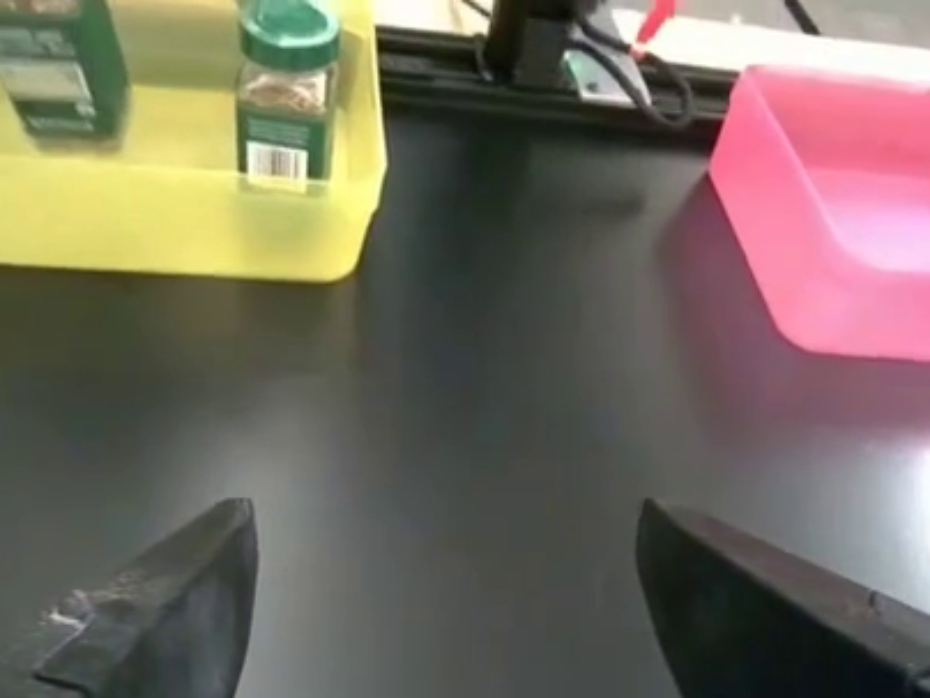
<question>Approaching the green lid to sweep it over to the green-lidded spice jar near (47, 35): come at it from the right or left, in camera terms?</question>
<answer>Right</answer>
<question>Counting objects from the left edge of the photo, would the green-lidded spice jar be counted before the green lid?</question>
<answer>Yes</answer>
